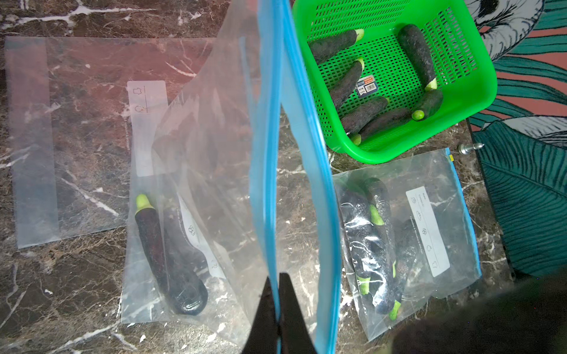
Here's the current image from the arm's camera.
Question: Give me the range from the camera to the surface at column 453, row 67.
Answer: about 41.8 centimeters

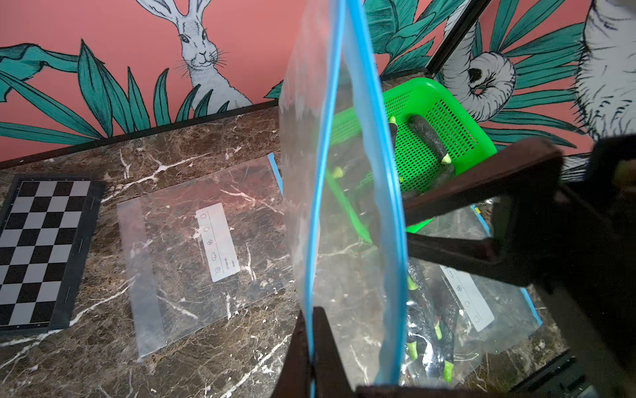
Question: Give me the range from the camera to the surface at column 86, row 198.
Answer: about 41.4 centimeters

